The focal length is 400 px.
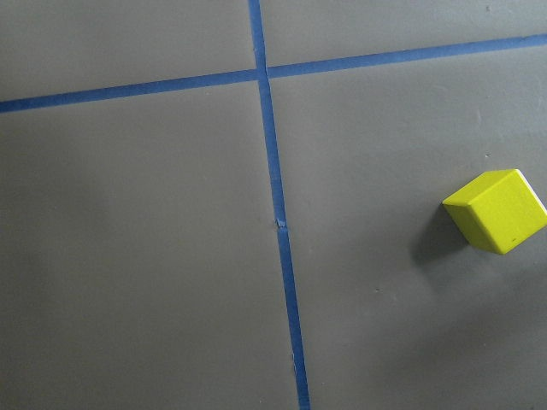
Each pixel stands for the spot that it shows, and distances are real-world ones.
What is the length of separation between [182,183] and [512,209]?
0.27 m

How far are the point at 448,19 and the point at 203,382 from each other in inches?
15.16

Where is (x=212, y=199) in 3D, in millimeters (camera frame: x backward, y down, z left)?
(-347, -7, 54)

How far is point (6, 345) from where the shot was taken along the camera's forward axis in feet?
1.14

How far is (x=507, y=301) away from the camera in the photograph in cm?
35.5

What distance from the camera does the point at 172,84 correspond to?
1.129ft

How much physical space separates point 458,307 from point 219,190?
236 millimetres

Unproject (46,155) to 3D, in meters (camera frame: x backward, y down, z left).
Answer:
(-0.343, -0.045, 0.196)

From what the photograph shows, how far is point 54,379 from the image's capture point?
34.8 cm

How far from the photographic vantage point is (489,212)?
0.30 meters

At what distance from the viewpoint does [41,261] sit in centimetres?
34.5

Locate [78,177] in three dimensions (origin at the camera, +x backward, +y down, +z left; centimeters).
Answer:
(-34.4, -2.6, 16.9)

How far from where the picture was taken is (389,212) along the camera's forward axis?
35.1 cm

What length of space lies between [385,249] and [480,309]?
0.334 feet

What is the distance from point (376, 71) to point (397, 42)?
0.03 m

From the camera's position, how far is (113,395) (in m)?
0.35

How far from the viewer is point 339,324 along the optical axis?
1.156 ft

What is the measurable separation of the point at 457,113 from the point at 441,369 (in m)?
0.23
